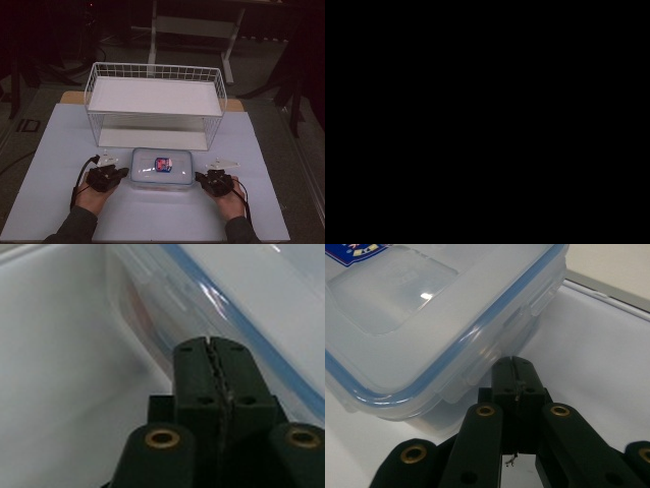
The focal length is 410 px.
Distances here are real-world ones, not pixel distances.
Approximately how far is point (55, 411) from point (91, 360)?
0.025m

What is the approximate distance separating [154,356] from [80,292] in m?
0.046

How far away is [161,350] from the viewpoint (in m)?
0.163

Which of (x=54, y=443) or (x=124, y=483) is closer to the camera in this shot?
(x=124, y=483)

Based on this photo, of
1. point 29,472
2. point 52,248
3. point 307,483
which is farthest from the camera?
point 52,248

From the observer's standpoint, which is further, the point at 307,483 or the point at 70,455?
the point at 70,455

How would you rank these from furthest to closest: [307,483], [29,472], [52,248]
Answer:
[52,248]
[29,472]
[307,483]

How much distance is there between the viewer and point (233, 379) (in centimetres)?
8.7

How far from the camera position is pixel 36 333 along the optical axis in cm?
16.9

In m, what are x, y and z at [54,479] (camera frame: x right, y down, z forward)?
(-0.037, 0.039, 0.142)

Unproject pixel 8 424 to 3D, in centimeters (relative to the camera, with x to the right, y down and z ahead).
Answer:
(-5.6, 2.1, 14.9)

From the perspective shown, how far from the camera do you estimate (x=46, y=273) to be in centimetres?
18.5

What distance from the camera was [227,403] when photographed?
81 millimetres

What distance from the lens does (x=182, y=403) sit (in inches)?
3.17

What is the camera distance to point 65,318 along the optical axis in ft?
0.572

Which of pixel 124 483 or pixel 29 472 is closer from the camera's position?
pixel 124 483

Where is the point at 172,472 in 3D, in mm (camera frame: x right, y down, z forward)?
(2, 17, 65)

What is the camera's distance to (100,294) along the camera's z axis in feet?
0.600

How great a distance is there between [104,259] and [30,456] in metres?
0.096

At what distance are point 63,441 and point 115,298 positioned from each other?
0.065 meters

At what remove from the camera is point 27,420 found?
0.496ft

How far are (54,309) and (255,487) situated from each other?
12.4 centimetres

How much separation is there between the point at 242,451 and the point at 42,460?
0.288 ft
